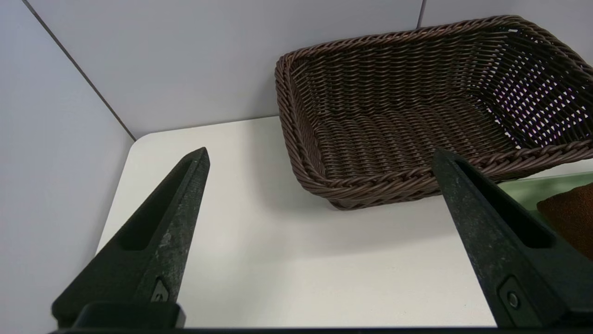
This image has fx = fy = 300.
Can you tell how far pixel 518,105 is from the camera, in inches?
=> 13.5 inches.
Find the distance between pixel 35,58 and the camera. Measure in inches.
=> 11.8 inches.
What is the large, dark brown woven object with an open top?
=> a wicker basket
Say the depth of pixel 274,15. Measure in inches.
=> 12.7 inches.
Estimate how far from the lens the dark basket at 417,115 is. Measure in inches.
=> 15.4 inches.
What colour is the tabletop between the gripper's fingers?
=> white
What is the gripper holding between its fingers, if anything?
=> nothing
